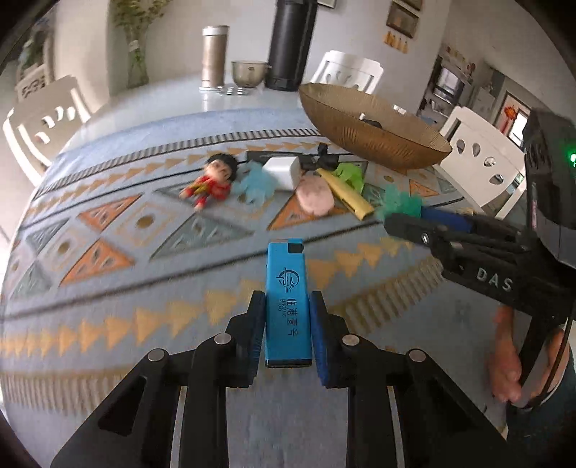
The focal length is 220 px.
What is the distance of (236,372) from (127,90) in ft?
3.12

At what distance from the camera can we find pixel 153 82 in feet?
1.94

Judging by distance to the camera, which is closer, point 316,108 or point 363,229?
point 363,229

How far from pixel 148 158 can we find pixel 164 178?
0.06 metres

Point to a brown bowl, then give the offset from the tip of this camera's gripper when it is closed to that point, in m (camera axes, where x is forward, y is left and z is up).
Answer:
(374, 140), offset (0.088, -0.101, 0.149)

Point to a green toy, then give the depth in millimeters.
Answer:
(401, 203), 154 millimeters

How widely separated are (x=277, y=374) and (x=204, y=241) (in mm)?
111

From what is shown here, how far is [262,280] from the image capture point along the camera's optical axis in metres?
0.15

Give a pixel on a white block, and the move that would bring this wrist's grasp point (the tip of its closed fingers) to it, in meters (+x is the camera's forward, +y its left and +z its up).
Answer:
(282, 172), offset (0.063, 0.002, 0.096)

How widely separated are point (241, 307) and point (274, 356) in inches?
1.97

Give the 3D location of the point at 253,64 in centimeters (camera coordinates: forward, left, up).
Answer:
(44.7, 8.5, 46.6)

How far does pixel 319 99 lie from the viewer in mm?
340

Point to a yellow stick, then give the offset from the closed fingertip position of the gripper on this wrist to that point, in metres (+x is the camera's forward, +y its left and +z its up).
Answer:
(348, 196), offset (0.081, -0.063, 0.078)

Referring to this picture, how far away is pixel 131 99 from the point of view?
42.3cm

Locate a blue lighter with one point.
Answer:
[287, 300]

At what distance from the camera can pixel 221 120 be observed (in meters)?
0.32

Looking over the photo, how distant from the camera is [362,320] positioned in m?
0.14

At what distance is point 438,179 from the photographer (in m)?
0.32

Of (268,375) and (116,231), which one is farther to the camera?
(116,231)

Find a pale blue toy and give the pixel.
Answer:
[256, 183]

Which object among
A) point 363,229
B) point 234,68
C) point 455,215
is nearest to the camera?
point 455,215

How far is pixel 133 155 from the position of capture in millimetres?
232

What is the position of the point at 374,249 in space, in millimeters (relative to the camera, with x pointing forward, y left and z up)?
(187, -80, -8)
